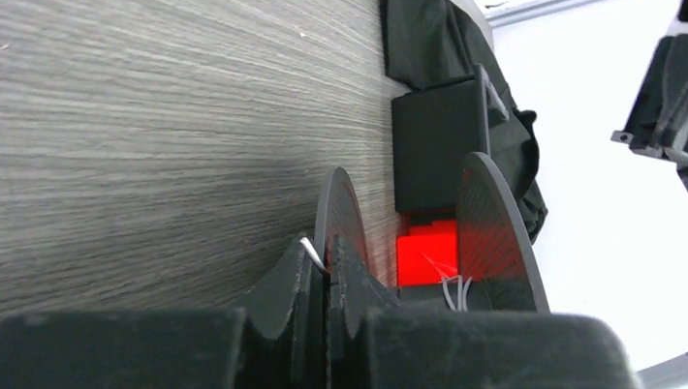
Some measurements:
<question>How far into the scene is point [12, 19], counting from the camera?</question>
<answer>11.4 cm</answer>
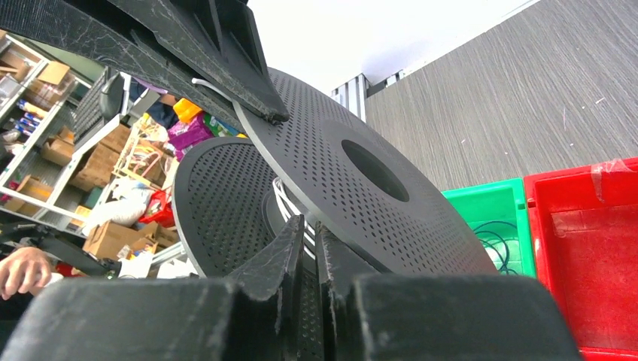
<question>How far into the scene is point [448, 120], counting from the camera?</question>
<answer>54.7 cm</answer>
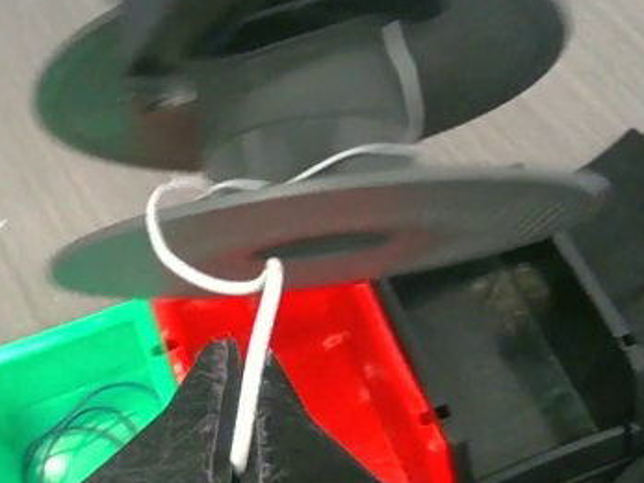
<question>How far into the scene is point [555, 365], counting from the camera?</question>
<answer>52.1 cm</answer>
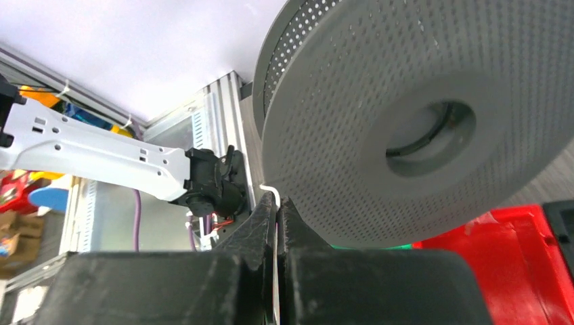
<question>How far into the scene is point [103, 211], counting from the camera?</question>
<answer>72.4 cm</answer>
